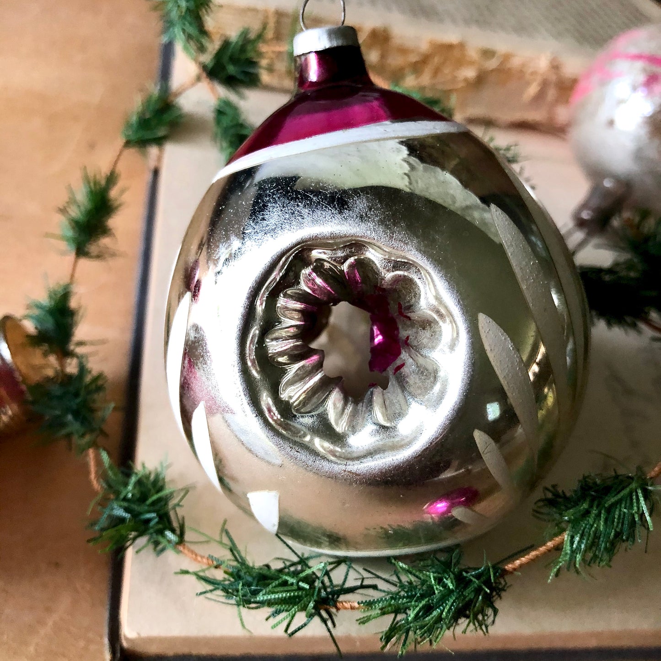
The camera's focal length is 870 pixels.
(1) Length of the straight line joining the metal ornament cap seen at <325, 39> and the pink ornament top seen at <333, 102>?
Solution: Around 1.2 cm.
(2) What's the z-distance of the vintage glass ornament seen at <419, 300> from the camera?
Solution: 11.6 cm from the camera.
(3) If you stretched a string from point <417, 343> straight to the vintage glass ornament seen at <419, 300>, how long would it be?
Solution: Somewhere around 0.6 cm.
